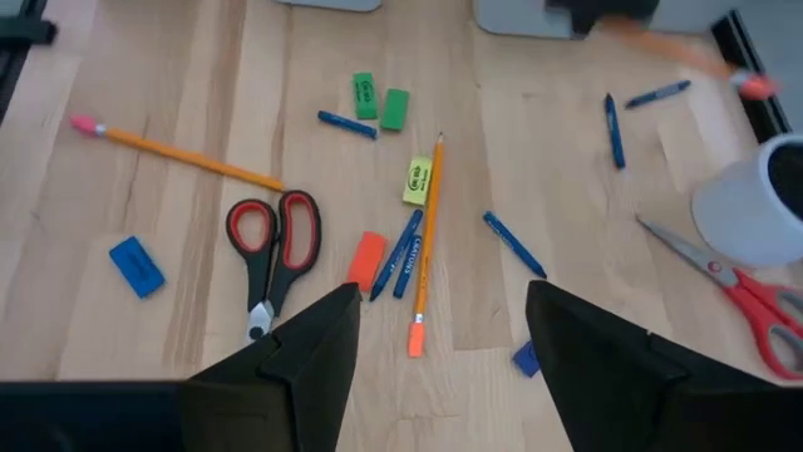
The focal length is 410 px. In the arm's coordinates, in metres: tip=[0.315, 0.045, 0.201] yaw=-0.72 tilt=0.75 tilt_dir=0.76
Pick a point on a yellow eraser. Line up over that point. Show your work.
Yellow eraser: pixel (420, 178)
Spot straight below the gripper: (393, 360)
Offset right in the picture ~ 0.022 m
Offset up in the picture ~ 0.152 m
Picture right, in the arm's axes = (cos(yaw), sin(yaw)) = (cos(-0.72), sin(-0.72)) = (0.752, -0.659)
Picture up, in the arm's axes = (-sin(yaw), cos(yaw)) = (0.659, 0.752)
Move = offset right * picture right + offset up * picture up = 0.022 * (0.752, -0.659) + 0.152 * (0.659, 0.752) = (0.117, 0.100) m
Goal = tip + move = (0.315, 0.045) + (0.117, 0.100) = (0.432, 0.145) m
Length of the move = sqrt(0.117**2 + 0.100**2) = 0.154 m
Lined up to begin with (within 0.02 m)? 0.154 >= 0.02, so no
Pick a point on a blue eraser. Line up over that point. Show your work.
Blue eraser: pixel (136, 265)
Spot straight below the gripper: (393, 360)
Offset right in the picture ~ -0.197 m
Offset up in the picture ~ 0.065 m
Picture right, in the arm's axes = (cos(yaw), sin(yaw)) = (cos(-0.72), sin(-0.72)) = (0.752, -0.659)
Picture up, in the arm's axes = (-sin(yaw), cos(yaw)) = (0.659, 0.752)
Move = offset right * picture right + offset up * picture up = -0.197 * (0.752, -0.659) + 0.065 * (0.659, 0.752) = (-0.105, 0.179) m
Goal = tip + move = (0.315, 0.045) + (-0.105, 0.179) = (0.210, 0.224) m
Length of the move = sqrt((-0.105)**2 + 0.179**2) = 0.208 m
Lined up to begin with (within 0.02 m)? 0.208 >= 0.02, so no
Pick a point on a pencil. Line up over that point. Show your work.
Pencil: pixel (427, 236)
Spot straight below the gripper: (393, 360)
Offset right in the picture ~ 0.026 m
Offset up in the picture ~ 0.099 m
Picture right, in the arm's axes = (cos(yaw), sin(yaw)) = (cos(-0.72), sin(-0.72)) = (0.752, -0.659)
Picture up, in the arm's axes = (-sin(yaw), cos(yaw)) = (0.659, 0.752)
Move = offset right * picture right + offset up * picture up = 0.026 * (0.752, -0.659) + 0.099 * (0.659, 0.752) = (0.085, 0.057) m
Goal = tip + move = (0.315, 0.045) + (0.085, 0.057) = (0.400, 0.102) m
Length of the move = sqrt(0.085**2 + 0.057**2) = 0.102 m
Lined up to begin with (within 0.02 m)? 0.102 >= 0.02, so no
